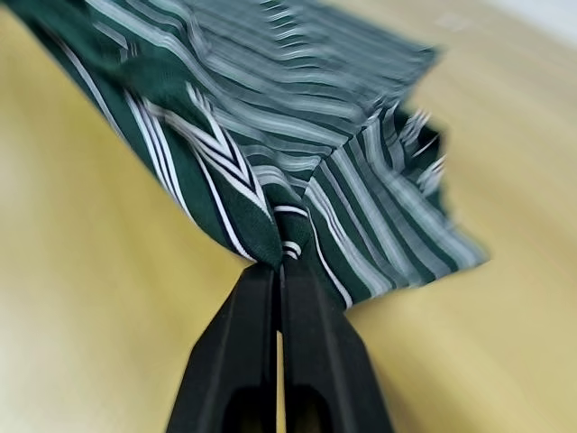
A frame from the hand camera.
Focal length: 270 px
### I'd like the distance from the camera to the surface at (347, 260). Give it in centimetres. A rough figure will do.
15 cm

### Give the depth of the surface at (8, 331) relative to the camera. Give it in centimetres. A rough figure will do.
13 cm

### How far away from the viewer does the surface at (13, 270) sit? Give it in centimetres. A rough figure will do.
14 cm

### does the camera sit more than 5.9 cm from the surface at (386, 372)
Yep

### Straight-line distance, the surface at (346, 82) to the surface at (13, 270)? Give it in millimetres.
278 mm

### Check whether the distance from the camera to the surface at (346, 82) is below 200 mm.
Nope

